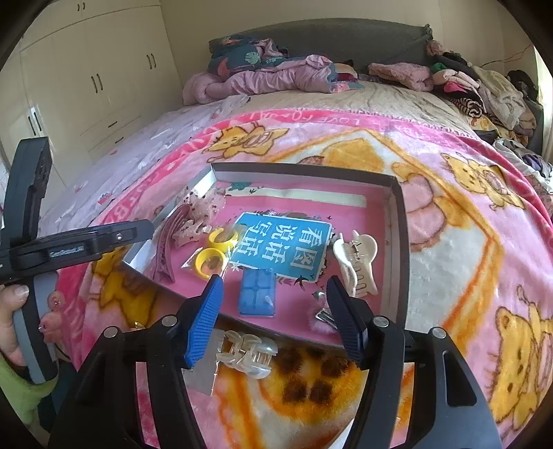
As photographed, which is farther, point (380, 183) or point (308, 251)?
point (380, 183)

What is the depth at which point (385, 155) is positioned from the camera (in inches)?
14.44

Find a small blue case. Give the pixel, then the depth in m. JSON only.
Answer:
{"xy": [258, 292], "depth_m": 0.179}

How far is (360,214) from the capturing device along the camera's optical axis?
260mm

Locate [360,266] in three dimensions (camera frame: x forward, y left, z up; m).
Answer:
(0.170, -0.074, -0.034)

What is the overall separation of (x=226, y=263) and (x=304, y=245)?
0.089m

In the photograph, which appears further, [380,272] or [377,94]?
[377,94]

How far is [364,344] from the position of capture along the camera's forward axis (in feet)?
0.223

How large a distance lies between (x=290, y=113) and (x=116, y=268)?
58.9 centimetres

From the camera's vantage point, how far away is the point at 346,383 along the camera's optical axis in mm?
132

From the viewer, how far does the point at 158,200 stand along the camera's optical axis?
1.204ft

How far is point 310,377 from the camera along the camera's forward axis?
5.60 inches

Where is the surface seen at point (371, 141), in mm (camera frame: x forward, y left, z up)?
(415, -219, 194)

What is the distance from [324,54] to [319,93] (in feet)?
2.895

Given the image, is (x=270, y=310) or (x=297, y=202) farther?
(x=297, y=202)

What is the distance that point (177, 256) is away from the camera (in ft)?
0.834

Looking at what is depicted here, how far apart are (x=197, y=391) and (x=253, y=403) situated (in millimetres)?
54

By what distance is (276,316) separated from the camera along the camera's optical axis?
0.185 meters

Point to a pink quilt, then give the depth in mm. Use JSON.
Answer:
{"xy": [270, 76], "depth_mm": 1055}
